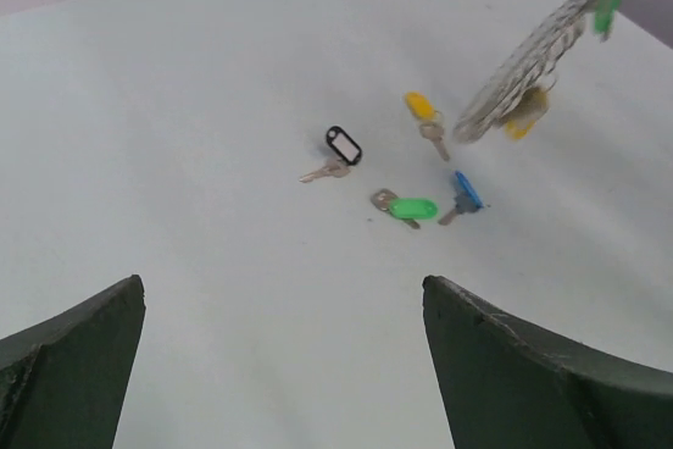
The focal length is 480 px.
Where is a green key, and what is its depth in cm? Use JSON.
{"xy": [402, 209], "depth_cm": 45.2}
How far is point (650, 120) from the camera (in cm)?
55.3
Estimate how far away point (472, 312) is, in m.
0.113
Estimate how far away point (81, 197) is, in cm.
43.8
